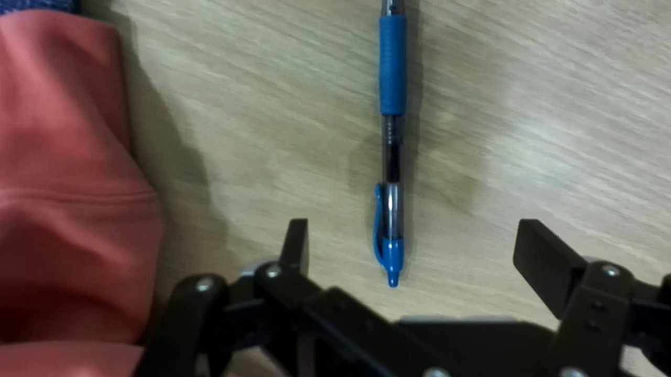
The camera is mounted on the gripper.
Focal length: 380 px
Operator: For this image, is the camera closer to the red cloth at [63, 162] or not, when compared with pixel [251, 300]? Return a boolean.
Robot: False
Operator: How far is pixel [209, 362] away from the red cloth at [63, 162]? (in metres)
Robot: 0.109 metres
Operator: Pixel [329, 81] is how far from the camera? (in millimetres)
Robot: 168 millimetres
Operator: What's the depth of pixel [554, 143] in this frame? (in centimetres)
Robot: 17.7 centimetres
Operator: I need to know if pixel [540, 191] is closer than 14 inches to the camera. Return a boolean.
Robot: True
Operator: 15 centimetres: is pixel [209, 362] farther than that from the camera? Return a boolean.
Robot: False
